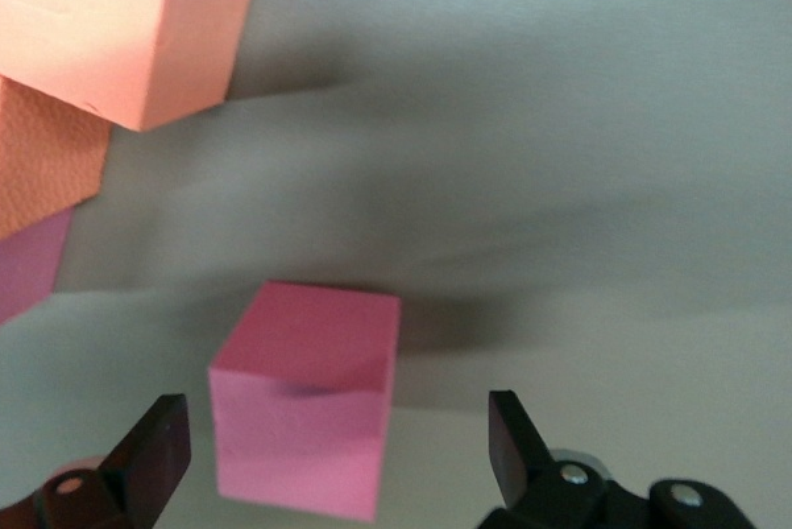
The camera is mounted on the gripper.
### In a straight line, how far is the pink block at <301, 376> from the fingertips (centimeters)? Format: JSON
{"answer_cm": 1.6}

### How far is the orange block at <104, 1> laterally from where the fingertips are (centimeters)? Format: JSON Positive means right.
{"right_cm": -5.9}

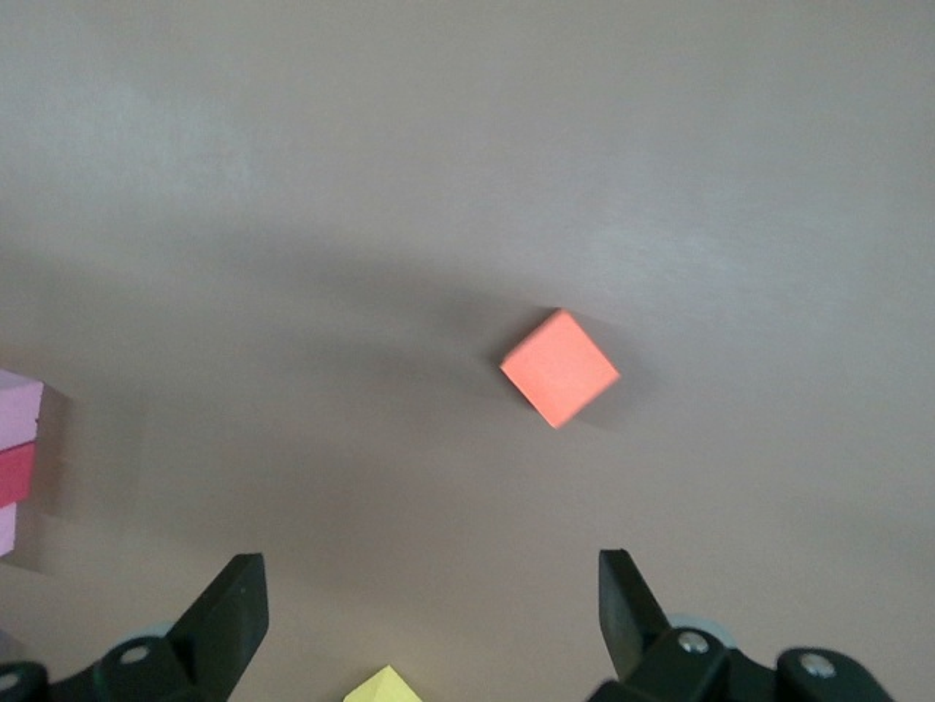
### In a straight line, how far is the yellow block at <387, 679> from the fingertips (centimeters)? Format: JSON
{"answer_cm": 43.0}

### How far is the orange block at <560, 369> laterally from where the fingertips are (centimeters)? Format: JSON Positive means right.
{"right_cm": 7.7}

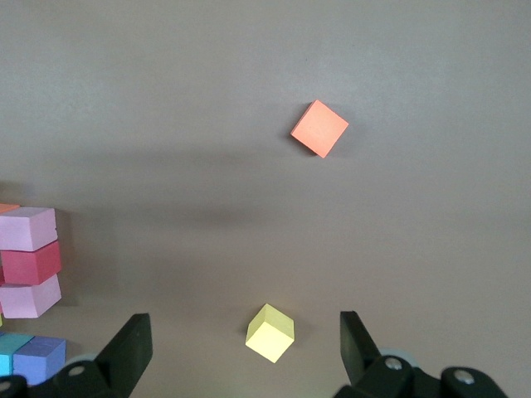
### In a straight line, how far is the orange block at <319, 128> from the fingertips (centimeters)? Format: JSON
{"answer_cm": 35.6}

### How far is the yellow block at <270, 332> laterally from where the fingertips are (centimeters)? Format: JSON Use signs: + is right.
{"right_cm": 1.9}

